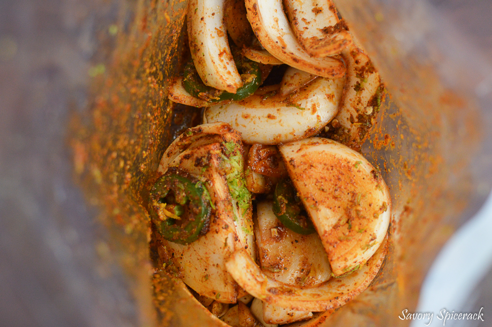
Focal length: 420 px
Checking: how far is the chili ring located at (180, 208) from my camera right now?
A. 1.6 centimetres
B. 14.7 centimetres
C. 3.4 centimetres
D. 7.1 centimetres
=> B. 14.7 centimetres
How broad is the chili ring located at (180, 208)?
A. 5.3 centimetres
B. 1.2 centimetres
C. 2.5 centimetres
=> C. 2.5 centimetres
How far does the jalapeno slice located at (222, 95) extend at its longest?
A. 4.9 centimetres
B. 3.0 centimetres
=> B. 3.0 centimetres
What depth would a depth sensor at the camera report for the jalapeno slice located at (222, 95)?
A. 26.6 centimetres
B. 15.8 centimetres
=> B. 15.8 centimetres
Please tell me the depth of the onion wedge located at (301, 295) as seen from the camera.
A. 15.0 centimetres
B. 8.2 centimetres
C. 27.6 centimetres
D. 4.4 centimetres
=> A. 15.0 centimetres
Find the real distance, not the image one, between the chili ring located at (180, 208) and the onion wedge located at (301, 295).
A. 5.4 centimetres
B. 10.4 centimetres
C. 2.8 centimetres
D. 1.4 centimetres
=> A. 5.4 centimetres
